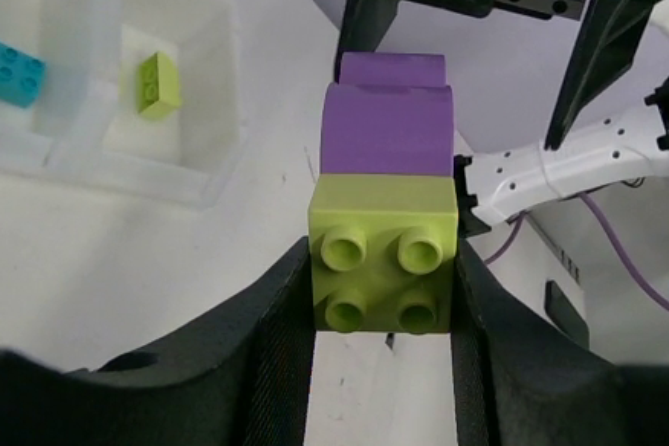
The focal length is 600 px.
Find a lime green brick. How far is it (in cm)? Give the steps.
Pixel: (382, 229)
Edges: (380, 331), (384, 175)
Span in pixels = √((384 - 380)² + (331 - 175)²) = 156 px
Physical span ≈ 3.5 cm
Distance from the camera = focal length × physical span / span in pixels = 600 × 3.5 / 156 = 13.5 cm
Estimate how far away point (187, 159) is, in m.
0.513
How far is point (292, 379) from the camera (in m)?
0.110
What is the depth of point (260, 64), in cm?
65.3
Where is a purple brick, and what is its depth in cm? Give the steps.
Pixel: (382, 130)
Edges: (323, 129), (453, 131)
Span in pixels = √((453 - 323)² + (131 - 129)²) = 130 px
Physical span ≈ 3.1 cm
Distance from the camera = focal length × physical span / span in pixels = 600 × 3.1 / 130 = 14.3 cm
